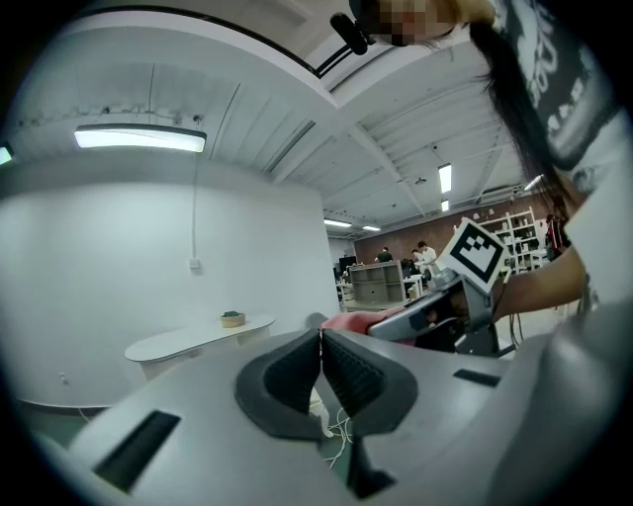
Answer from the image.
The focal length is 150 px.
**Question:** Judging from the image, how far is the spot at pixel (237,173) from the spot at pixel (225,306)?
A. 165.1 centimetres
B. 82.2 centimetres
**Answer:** A.

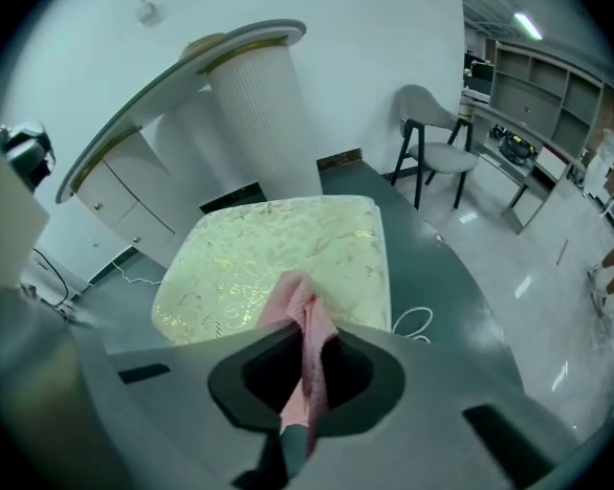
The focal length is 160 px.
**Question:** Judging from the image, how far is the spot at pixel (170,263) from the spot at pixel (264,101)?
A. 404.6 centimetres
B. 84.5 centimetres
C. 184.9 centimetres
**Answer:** B.

